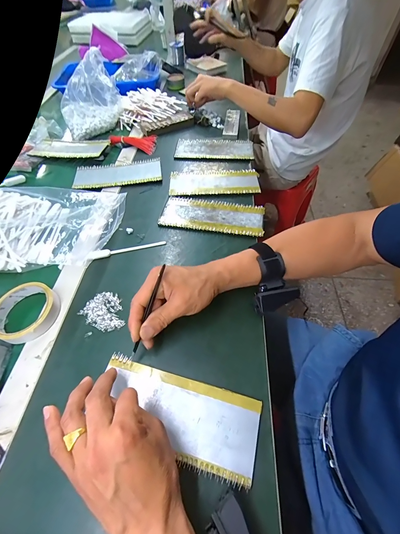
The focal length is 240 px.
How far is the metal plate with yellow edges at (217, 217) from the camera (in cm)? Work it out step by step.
Opposite edges: (162, 211), (263, 223)
Real size ≈ 20.6 cm
Apparent size = √((263 − 162)² + (223 − 211)²) = 102 px
Distance = focal length × real size / apparent size = 240 × 20.6 / 102 = 48.5 cm
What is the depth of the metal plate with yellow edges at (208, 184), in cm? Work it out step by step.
Opposite edges: (169, 184), (258, 182)
Real size ≈ 20.6 cm
Apparent size = √((258 − 169)² + (184 − 182)²) = 89 px
Distance = focal length × real size / apparent size = 240 × 20.6 / 89 = 55.6 cm
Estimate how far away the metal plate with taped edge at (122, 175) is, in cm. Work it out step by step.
Opposite edges: (73, 179), (161, 169)
Real size ≈ 21.1 cm
Apparent size = √((161 − 73)² + (179 − 169)²) = 89 px
Distance = focal length × real size / apparent size = 240 × 21.1 / 89 = 56.9 cm
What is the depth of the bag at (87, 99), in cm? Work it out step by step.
Opposite edges: (84, 55), (114, 127)
Real size ≈ 21.4 cm
Apparent size = √((114 − 84)² + (127 − 55)²) = 78 px
Distance = focal length × real size / apparent size = 240 × 21.4 / 78 = 65.8 cm
